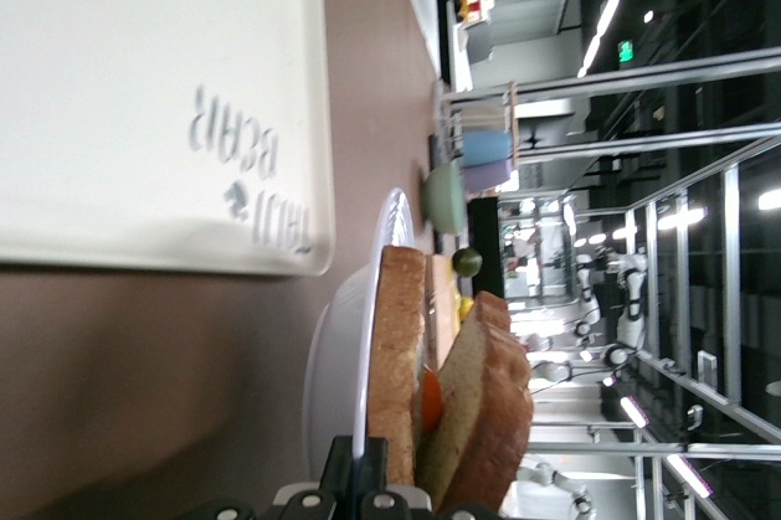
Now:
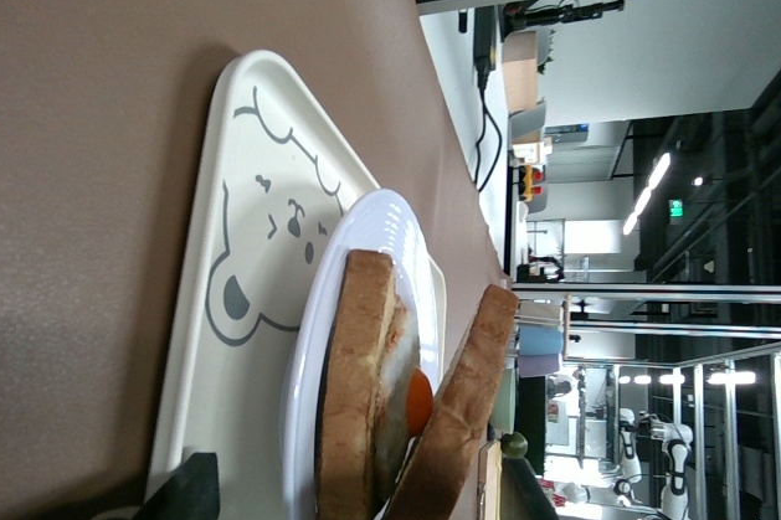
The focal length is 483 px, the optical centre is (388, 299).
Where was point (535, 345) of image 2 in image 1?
[480, 152]
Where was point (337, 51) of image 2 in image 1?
out of view
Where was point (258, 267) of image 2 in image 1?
out of view
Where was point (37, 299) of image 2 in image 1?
out of view
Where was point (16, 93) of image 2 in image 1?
out of view
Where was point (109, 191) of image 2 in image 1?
out of view
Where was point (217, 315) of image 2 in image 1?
out of view
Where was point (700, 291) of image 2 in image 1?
[657, 73]
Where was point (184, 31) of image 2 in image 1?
out of view
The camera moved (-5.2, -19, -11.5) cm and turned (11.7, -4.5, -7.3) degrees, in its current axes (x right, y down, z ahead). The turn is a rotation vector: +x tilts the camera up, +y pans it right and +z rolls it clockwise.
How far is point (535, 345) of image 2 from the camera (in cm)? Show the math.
Match in image 1: (480, 152)
Lens distortion: small
Without the rotation = (480, 152) rotated by (-11.7, 4.5, 7.3) degrees = (527, 268)
Disparity in y = 268 − 345 = -77 px
Pixels from centre = 268 − 299 = -31 px
Depth = (focal length × move down − pixels from centre × move ahead) / disparity = (483 × (-19) − (-31) × (-11.5)) / (-77) = (-9177 − 356.5) / (-77) = -9533.5 / (-77) = 123.8 cm
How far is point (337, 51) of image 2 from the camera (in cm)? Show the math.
Match in image 1: out of view, so can't triangulate
Depth by eye ≈ 26.7 cm
